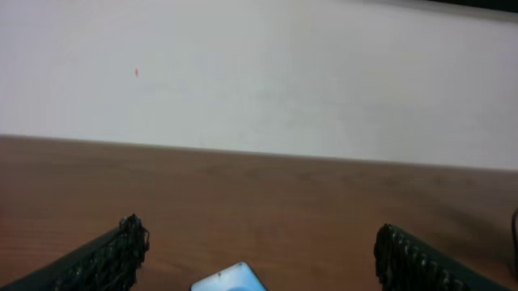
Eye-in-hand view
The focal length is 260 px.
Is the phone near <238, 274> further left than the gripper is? yes
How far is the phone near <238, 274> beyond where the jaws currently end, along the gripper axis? 14.1 cm
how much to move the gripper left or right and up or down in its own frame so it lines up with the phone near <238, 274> 2.6 cm to the left and 20.2 cm down
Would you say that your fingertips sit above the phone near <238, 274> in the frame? yes
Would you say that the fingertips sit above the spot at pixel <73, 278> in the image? yes
